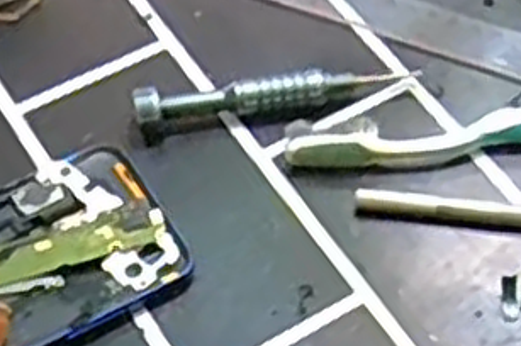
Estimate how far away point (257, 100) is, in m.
0.41
